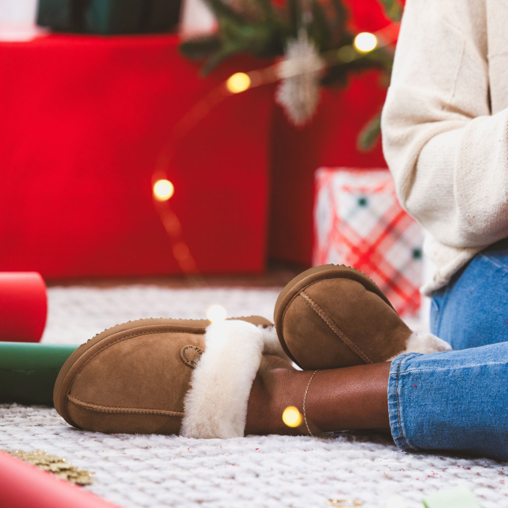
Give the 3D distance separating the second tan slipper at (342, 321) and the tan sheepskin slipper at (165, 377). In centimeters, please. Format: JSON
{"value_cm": 18.6}
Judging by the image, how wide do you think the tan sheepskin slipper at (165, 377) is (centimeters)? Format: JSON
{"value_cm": 11.4}
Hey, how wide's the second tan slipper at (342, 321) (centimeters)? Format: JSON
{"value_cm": 10.3}
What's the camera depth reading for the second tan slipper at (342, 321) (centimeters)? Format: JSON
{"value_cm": 90.7}
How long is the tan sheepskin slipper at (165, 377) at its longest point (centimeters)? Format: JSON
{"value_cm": 23.6}
